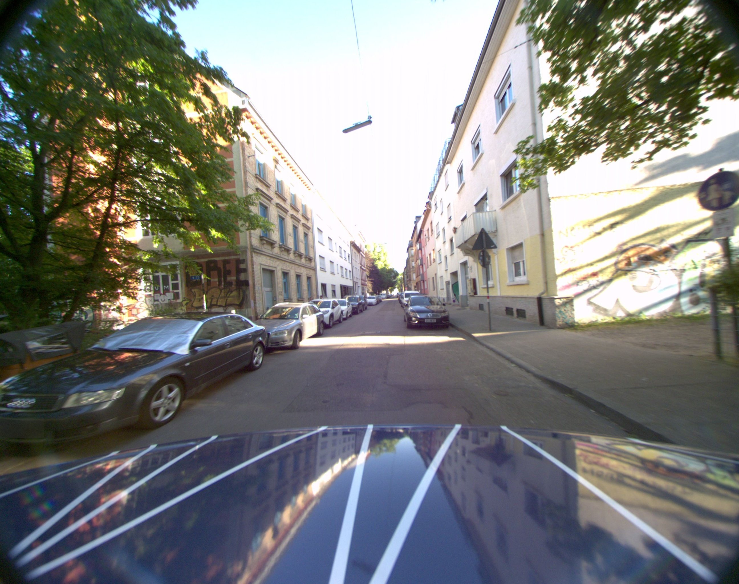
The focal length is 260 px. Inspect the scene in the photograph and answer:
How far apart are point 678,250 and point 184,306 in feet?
63.3

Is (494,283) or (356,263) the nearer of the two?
(494,283)

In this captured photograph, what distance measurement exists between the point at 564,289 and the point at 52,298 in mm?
15130

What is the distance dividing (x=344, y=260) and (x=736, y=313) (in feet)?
114

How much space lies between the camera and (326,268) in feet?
89.3

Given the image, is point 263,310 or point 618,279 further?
point 263,310

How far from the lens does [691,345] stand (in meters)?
5.49

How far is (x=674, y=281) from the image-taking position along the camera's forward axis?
7.43m

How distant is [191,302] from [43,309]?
5.83 m

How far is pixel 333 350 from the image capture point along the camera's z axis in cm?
836

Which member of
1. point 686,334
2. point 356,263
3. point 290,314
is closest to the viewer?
point 686,334

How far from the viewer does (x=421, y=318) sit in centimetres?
1042

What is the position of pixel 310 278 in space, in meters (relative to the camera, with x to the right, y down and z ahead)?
(-5.20, -1.41, 22.30)

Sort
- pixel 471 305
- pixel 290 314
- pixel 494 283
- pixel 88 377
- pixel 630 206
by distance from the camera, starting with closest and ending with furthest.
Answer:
1. pixel 88 377
2. pixel 630 206
3. pixel 290 314
4. pixel 494 283
5. pixel 471 305

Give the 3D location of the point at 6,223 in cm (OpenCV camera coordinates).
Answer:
(-933, -181, 665)

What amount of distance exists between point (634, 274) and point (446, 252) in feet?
54.6

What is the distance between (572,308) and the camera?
7.57 metres

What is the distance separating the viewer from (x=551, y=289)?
806cm

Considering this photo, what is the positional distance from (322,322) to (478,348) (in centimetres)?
637

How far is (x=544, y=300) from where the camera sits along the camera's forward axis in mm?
8147

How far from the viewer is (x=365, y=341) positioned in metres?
9.33

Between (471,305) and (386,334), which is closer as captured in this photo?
(386,334)

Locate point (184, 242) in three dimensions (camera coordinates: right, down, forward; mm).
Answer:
(-8280, -2318, 11516)
